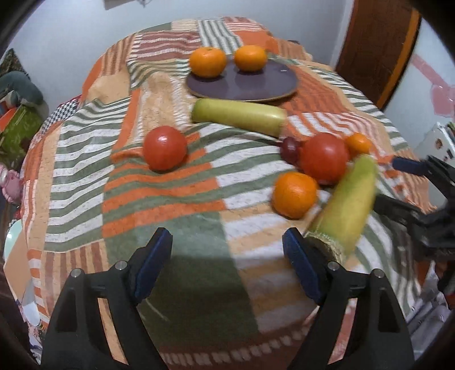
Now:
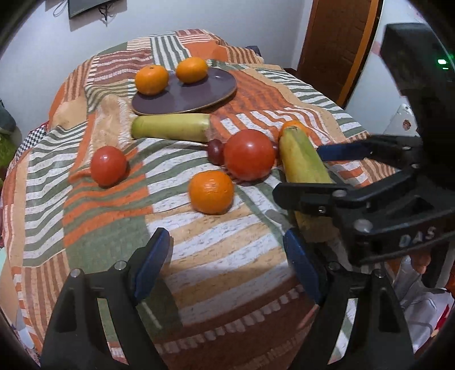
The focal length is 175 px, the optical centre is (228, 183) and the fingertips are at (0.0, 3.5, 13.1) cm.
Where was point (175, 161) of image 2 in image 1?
[246, 153]
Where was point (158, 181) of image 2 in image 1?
[228, 173]
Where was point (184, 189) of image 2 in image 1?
[259, 186]
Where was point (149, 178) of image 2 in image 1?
[216, 168]
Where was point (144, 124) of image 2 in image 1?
[210, 107]
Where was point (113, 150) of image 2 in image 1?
[173, 132]
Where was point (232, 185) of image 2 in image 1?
[315, 190]
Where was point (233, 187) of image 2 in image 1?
[315, 192]
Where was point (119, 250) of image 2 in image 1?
[187, 251]
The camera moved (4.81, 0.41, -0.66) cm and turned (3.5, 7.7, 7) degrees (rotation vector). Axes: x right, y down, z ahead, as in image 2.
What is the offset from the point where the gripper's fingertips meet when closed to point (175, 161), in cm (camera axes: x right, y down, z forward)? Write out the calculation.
Same point in image 1: (246, 153)
Lens distortion: small
Without the rotation = (246, 153) rotated by (-3.5, -7.7, -7) degrees = (219, 163)
Disparity in x = 219 - 175 = 44 px
Pixels from centre = 219 - 228 = -9 px
Depth = (focal length × move right - pixels from centre × move ahead) / disparity = (175 × 4.81 - (-9) × (-0.66)) / 44 = (841.75 - 5.94) / 44 = 835.81 / 44 = 19.0 cm
Right of the camera ≈ -5.9 cm
Down from the camera ≈ -2.5 cm
Offset = (right, down, depth) - fingertips = (-5.9, -2.5, 19.0) - (0.0, 3.5, 13.1) = (-5.9, -6.0, 5.9) cm
Between the fingers? no
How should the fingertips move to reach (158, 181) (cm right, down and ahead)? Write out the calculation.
Same point in image 1: (228, 173)
Lens distortion: too large to triangulate
Estimated depth ≈ 16.6 cm
Right of the camera ≈ -7.0 cm
Down from the camera ≈ -0.2 cm
Offset = (right, down, depth) - fingertips = (-7.0, -0.2, 16.6) - (0.0, 3.5, 13.1) = (-7.0, -3.7, 3.5) cm
Between the fingers? no
